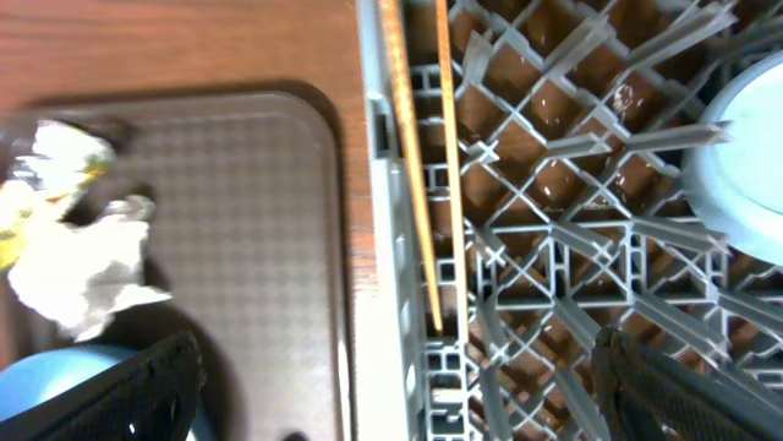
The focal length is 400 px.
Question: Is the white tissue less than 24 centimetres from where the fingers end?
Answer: nope

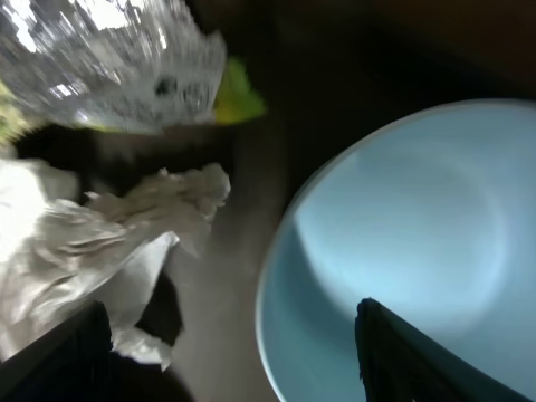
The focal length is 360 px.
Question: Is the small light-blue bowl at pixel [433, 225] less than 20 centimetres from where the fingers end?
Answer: yep

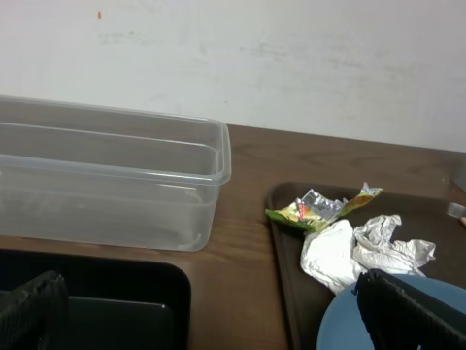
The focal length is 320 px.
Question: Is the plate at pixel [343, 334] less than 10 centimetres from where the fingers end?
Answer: nope

